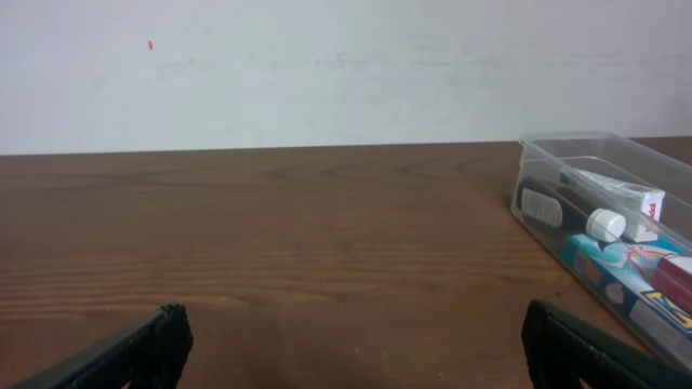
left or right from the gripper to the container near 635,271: Right
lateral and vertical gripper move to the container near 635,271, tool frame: Right 0.253 metres / down 0.124 metres
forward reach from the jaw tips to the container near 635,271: 0.176 metres
